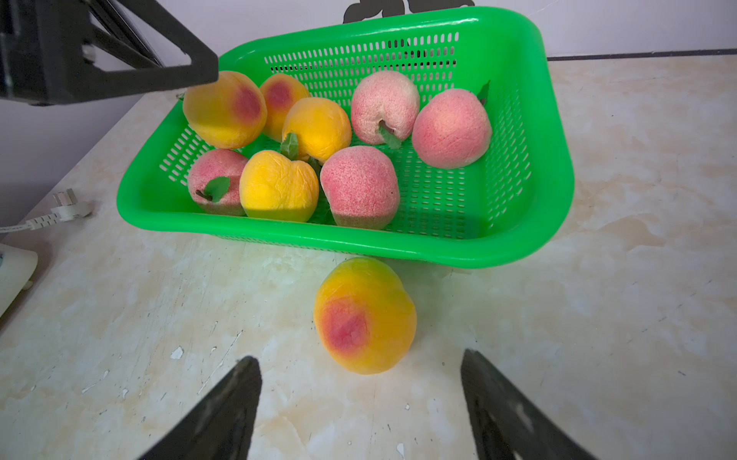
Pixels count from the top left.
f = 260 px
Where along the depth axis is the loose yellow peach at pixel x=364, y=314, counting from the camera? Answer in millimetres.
169 millimetres from the camera.
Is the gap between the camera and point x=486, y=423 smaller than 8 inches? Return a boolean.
True
